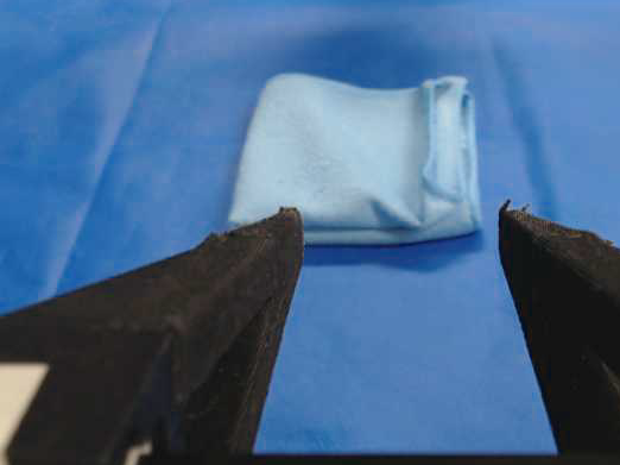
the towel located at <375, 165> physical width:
15 cm
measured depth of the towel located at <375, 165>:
45 cm
